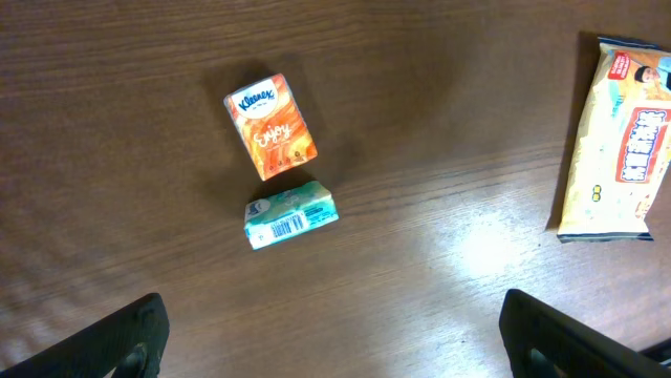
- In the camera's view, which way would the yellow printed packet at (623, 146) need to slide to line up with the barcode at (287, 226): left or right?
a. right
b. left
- b. left
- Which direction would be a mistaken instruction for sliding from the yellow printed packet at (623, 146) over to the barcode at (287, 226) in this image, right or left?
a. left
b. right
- b. right
